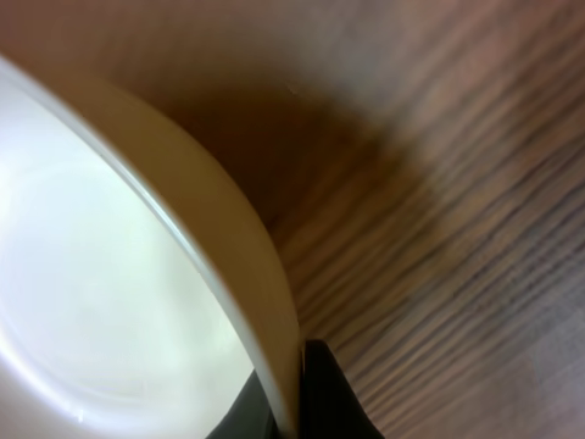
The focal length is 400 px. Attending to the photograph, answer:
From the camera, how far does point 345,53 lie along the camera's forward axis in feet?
0.48

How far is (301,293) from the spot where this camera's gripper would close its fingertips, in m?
0.08

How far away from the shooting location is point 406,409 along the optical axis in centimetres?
17.4

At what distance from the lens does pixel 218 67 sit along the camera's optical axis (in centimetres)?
16.6

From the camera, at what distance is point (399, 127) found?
0.15 metres

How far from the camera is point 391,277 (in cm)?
16.1

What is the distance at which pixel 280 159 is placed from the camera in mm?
166

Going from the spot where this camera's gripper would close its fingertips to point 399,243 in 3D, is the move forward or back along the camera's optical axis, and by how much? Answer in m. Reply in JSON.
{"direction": "forward", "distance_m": 0.062}

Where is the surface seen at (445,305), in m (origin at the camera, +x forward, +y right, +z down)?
(0.156, 0.061, 0.034)

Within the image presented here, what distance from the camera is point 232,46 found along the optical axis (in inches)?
6.34

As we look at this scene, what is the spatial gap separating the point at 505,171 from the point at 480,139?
0.01 metres

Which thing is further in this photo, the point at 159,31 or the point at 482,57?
the point at 159,31

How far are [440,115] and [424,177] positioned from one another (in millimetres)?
23

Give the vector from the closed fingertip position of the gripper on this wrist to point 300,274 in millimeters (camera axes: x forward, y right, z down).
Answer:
(81, 3, -10)

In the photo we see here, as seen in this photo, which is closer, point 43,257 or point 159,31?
point 43,257

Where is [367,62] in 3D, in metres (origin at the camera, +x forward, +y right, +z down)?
(0.144, 0.027, -0.057)

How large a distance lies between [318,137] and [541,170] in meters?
0.08

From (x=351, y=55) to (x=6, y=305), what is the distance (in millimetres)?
161

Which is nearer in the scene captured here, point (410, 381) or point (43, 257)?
point (43, 257)

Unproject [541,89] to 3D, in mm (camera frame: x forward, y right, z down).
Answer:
(127, 81, -42)

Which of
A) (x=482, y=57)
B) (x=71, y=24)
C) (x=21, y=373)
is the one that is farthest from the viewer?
(x=71, y=24)

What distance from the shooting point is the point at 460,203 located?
145 mm

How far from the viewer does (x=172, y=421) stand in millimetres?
145

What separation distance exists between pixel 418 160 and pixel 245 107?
7.4 cm

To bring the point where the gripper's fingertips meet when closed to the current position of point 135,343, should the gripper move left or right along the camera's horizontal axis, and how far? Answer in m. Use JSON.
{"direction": "left", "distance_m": 0.060}

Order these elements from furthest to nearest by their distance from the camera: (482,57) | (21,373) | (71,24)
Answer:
1. (71,24)
2. (21,373)
3. (482,57)

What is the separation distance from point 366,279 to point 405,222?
3.0cm
